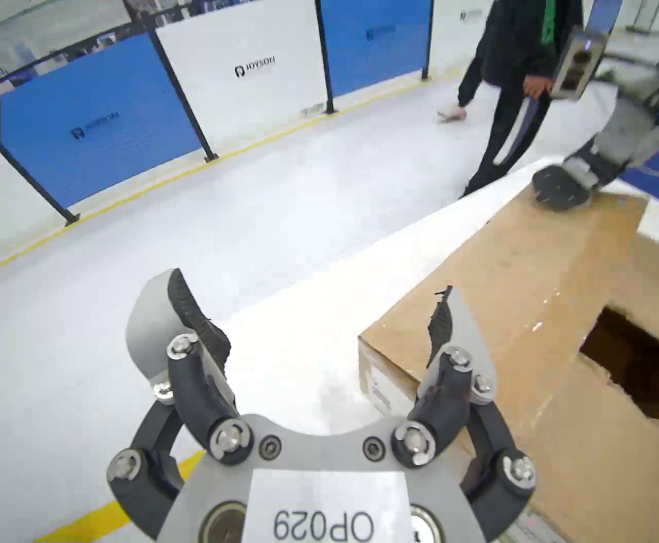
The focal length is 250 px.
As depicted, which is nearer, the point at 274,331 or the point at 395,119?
the point at 274,331

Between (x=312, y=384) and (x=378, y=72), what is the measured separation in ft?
11.705

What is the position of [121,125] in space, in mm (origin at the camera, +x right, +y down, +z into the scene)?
(-1638, -1259, 1931)

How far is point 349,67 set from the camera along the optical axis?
2.575 m

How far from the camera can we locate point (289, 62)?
2.251 m

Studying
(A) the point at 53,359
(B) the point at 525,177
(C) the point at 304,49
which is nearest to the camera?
(B) the point at 525,177

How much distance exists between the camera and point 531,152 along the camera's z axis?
177.6 centimetres

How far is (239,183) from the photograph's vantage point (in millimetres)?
2054

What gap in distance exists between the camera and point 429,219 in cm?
53.2

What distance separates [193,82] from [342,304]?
2.567 meters

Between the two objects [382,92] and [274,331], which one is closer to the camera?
[274,331]

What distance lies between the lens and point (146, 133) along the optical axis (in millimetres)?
2054

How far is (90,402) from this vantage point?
103.0 cm

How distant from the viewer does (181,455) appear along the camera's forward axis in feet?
2.937

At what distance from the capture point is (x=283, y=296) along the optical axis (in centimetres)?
44.9

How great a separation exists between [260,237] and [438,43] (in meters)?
3.584

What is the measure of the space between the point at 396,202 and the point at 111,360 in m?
1.819

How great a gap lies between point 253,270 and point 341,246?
0.520m

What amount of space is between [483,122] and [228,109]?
2.378 m

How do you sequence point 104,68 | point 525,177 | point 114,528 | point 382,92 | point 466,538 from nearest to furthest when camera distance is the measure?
point 466,538, point 525,177, point 114,528, point 104,68, point 382,92

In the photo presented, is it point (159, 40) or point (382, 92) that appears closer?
point (159, 40)

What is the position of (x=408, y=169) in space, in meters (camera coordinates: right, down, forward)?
(0.673, -0.801, 1.829)

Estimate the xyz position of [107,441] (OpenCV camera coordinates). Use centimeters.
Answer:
(-85.0, 66.2, 91.8)
